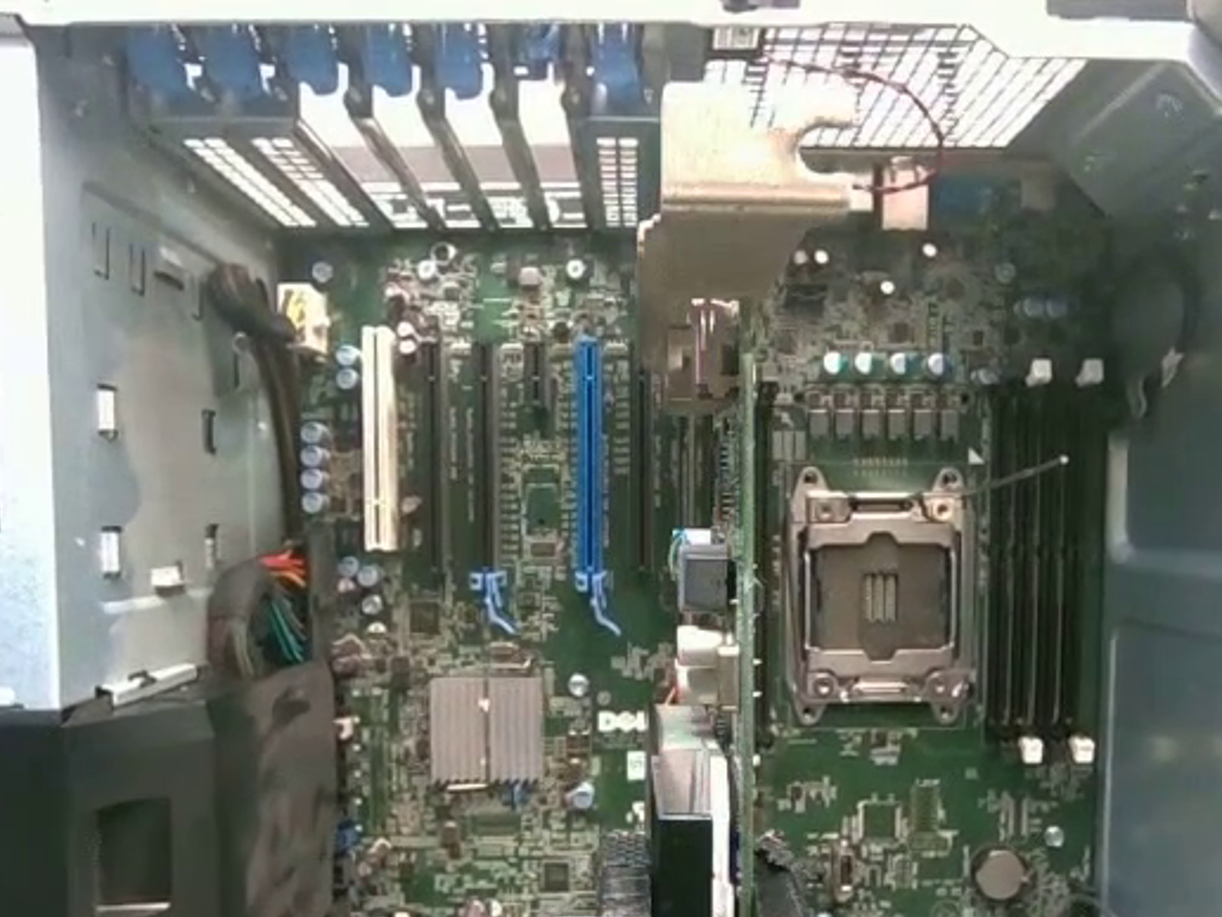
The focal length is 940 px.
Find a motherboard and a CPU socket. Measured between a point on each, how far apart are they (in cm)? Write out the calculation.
Motherboard: pixel (515, 491), depth ≈ 37.2 cm
CPU socket: pixel (877, 562), depth ≈ 37.2 cm
Difference across the image ≈ 14.7 cm
Depth difference = 37.2 − 37.2 = 0.0 cm
Straight-line distance = √(difference across the image² + depth difference²) = √(14.7² + 0.0²) = 14.7 cm
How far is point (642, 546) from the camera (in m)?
0.370
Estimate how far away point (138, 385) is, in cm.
26.8
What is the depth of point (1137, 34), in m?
0.233
